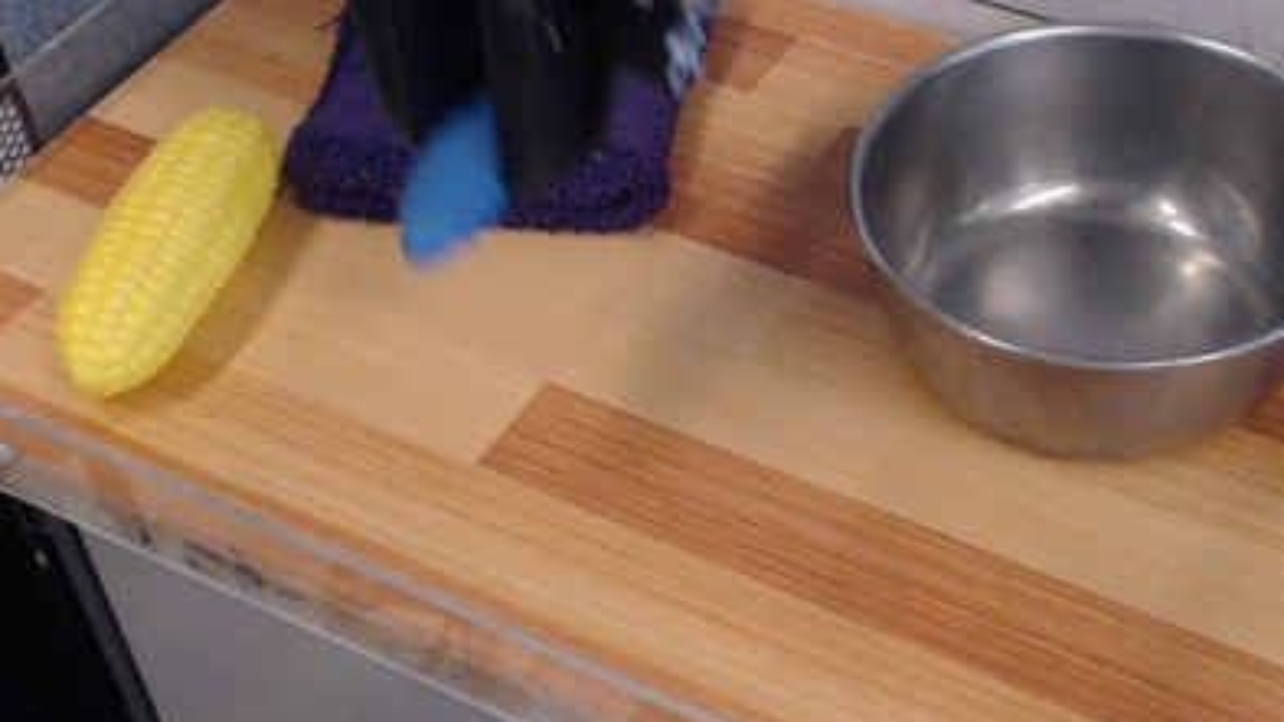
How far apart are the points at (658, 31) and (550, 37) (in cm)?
2.2
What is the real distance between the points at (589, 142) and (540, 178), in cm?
1.9
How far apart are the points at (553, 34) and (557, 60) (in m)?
0.006
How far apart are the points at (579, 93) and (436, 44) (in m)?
0.04
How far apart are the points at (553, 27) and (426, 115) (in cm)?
6.1
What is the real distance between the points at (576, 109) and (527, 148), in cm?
1.6
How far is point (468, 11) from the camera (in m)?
0.43
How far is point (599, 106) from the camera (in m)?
0.42
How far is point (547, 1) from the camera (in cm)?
37.5
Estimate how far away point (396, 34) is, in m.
0.41
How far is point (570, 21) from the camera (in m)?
0.38
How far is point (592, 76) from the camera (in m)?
0.41
